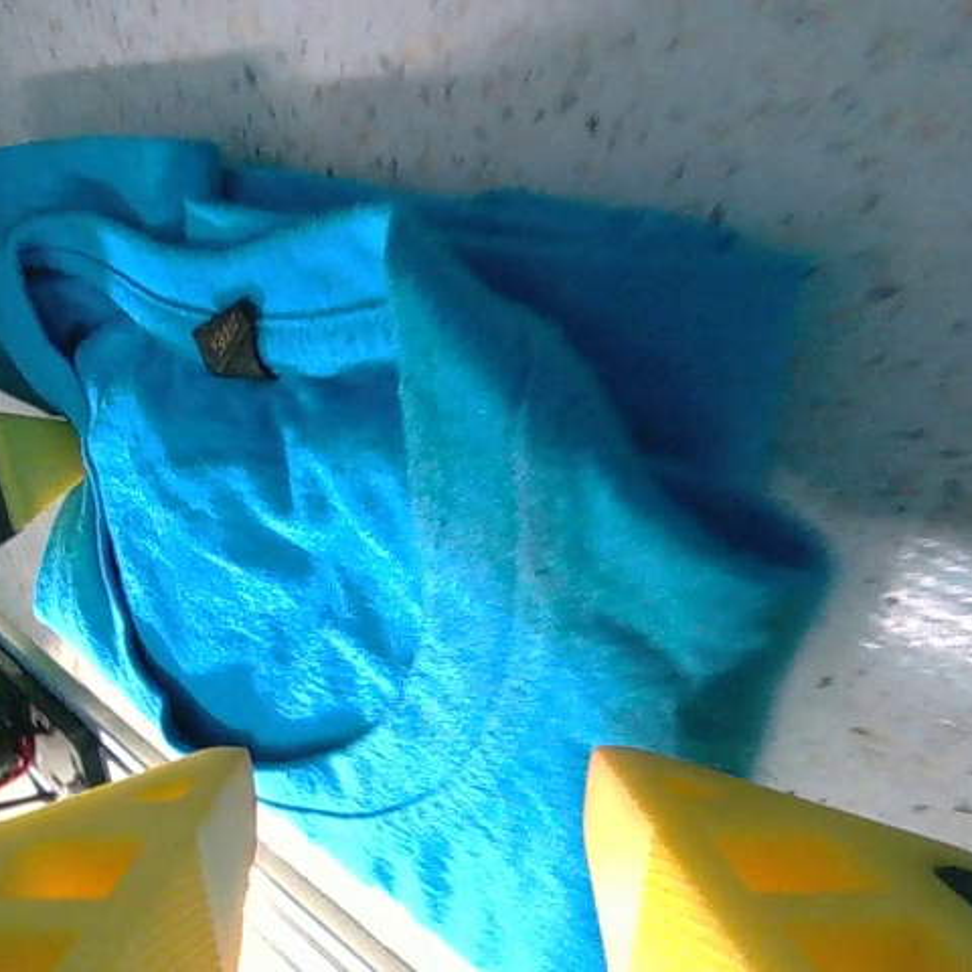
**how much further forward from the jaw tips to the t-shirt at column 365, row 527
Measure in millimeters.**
Approx. 56 mm.

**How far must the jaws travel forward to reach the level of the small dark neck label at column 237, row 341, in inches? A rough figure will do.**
Approx. 3 in.

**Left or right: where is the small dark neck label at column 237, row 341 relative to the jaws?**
Left.

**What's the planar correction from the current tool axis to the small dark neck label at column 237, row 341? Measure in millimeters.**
Left by 34 mm / up by 32 mm.

